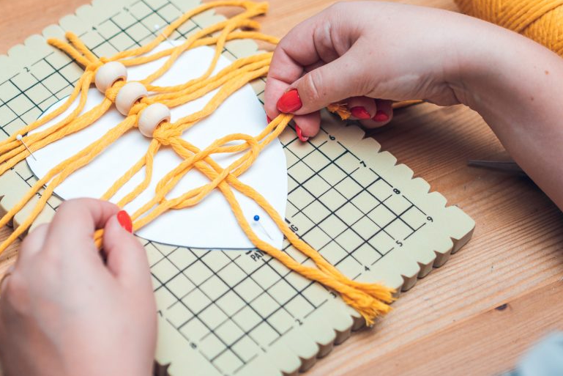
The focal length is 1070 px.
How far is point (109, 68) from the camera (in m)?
0.630
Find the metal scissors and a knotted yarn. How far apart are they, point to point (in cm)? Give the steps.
Metal scissors: at (499, 166), depth ≈ 62.9 cm
Knotted yarn: at (161, 139), depth ≈ 61.0 cm
Gap across the image ≈ 19.9 cm
Depth gap = 62.9 − 61.0 = 1.9 cm
Total distance = √(gap across the image² + depth gap²) = √(19.9² + 1.9²) = 20.0 cm
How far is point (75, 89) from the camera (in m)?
0.636
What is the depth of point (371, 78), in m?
0.600
